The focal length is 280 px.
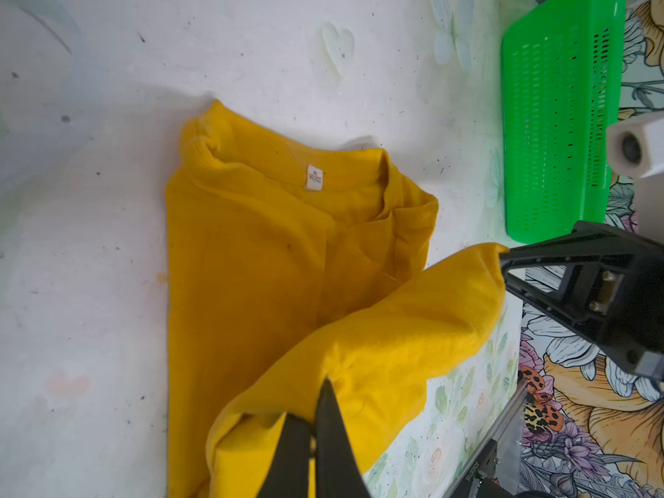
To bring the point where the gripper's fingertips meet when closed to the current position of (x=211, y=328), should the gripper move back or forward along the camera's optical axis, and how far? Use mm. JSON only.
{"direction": "forward", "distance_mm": 64}

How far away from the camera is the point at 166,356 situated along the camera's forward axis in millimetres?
151

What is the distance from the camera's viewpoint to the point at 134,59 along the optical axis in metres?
0.125

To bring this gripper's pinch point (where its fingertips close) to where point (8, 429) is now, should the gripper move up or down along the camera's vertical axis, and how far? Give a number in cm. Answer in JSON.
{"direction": "down", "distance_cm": 2.4}

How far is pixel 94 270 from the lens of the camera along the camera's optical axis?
0.125m

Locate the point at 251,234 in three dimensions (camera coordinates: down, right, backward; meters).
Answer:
(-0.008, -0.049, -0.164)

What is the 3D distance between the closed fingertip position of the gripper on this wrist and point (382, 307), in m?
0.065

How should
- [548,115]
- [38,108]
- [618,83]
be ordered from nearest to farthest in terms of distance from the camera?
[38,108] → [548,115] → [618,83]

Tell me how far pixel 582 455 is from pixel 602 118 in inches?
25.58

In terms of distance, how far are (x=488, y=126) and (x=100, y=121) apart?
1.454ft

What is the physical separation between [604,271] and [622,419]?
0.640 m

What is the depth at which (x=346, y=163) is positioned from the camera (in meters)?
0.216

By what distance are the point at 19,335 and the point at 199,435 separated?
0.101 metres

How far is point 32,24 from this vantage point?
0.101m

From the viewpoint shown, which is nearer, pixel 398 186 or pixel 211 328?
pixel 211 328

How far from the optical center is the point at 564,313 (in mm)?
205

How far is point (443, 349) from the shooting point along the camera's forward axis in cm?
14.5

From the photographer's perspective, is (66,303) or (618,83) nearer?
(66,303)

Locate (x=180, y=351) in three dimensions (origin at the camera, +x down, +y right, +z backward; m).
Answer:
(0.054, -0.085, -0.153)

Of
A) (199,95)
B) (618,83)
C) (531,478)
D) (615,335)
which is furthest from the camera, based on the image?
(531,478)

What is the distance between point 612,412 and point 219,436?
0.823 m

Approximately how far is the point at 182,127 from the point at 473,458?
62.5 centimetres

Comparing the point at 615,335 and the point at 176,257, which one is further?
the point at 615,335

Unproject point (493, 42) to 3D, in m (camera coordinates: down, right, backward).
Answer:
(-0.261, 0.216, -0.384)

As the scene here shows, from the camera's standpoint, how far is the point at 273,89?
6.89 inches

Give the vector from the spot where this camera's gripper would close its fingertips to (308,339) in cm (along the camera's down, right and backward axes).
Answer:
(-1.7, -0.2, -0.9)

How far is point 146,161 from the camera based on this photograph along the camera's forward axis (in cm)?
13.3
